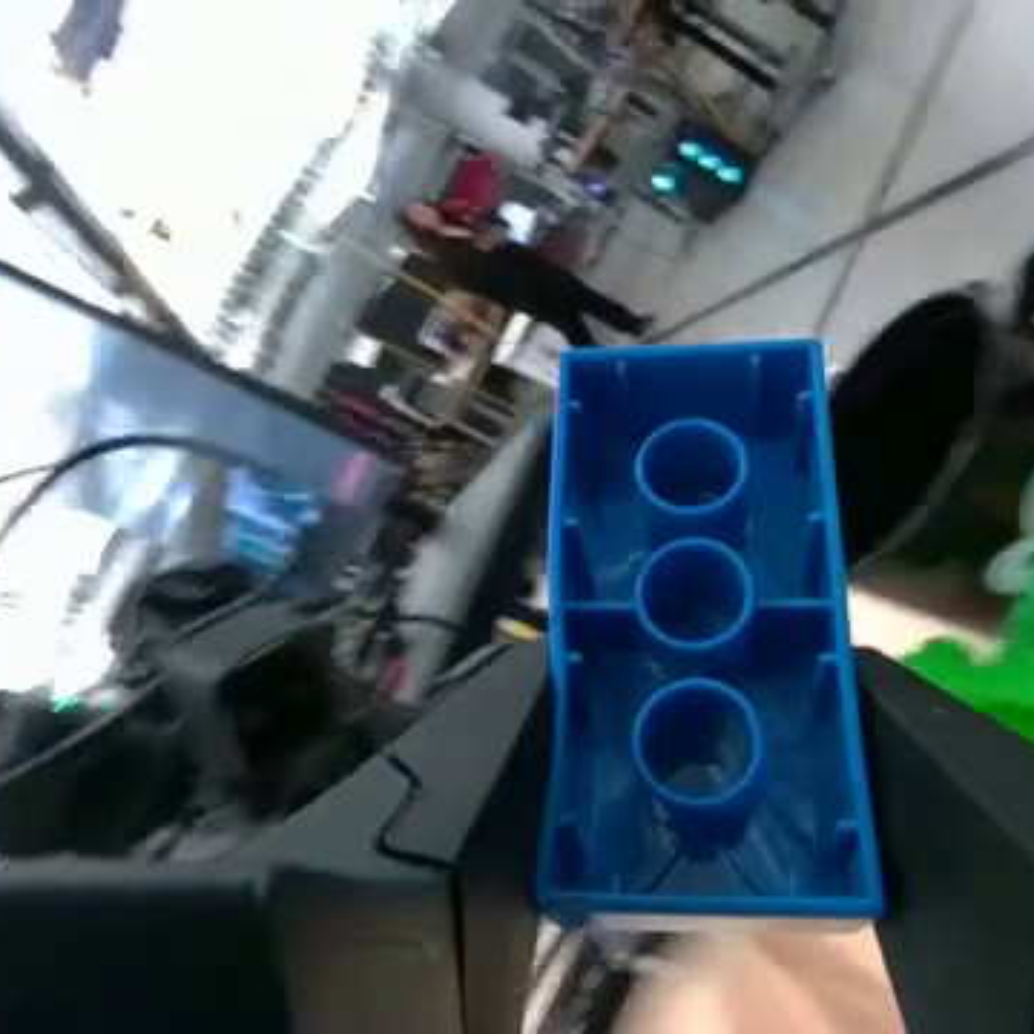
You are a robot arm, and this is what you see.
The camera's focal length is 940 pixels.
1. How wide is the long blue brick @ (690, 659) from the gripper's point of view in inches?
1.2 inches
